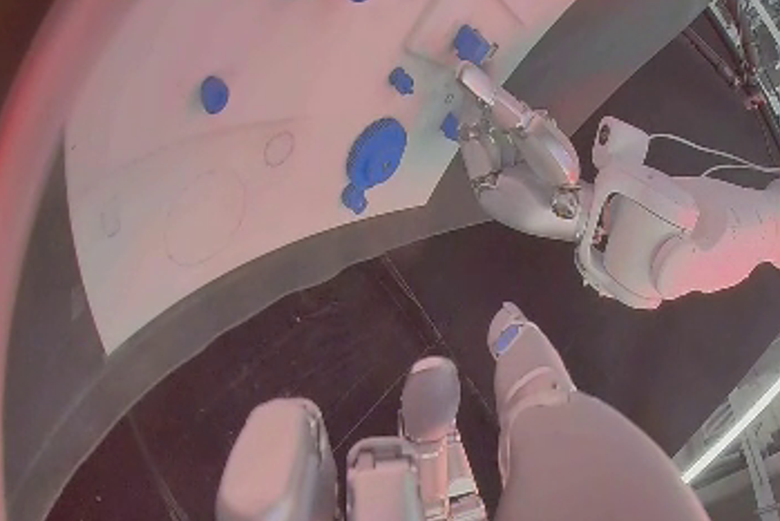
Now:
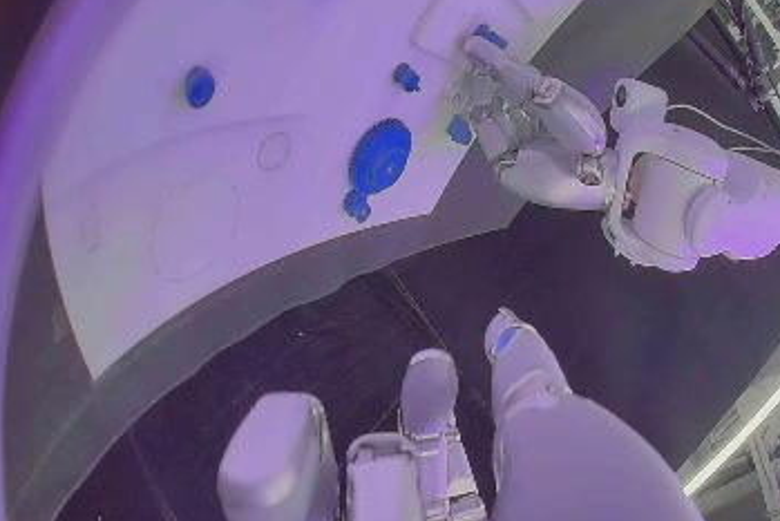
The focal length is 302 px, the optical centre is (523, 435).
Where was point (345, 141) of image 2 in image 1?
[343, 139]
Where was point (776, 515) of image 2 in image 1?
[767, 512]
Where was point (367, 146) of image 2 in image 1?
[364, 143]
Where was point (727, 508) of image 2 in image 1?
[717, 504]
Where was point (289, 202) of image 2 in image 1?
[291, 195]
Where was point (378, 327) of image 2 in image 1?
[374, 314]
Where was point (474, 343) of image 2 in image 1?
[472, 334]
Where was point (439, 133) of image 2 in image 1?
[432, 130]
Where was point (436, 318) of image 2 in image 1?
[431, 306]
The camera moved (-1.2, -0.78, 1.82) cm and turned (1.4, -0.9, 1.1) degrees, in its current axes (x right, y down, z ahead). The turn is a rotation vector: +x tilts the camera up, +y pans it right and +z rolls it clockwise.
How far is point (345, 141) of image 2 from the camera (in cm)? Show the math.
Match in image 1: (343, 139)
Lens distortion: too large to triangulate
Depth ≈ 16.4 cm
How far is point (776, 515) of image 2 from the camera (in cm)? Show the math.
Match in image 1: (767, 512)
Lens distortion: too large to triangulate
Depth ≈ 192.2 cm
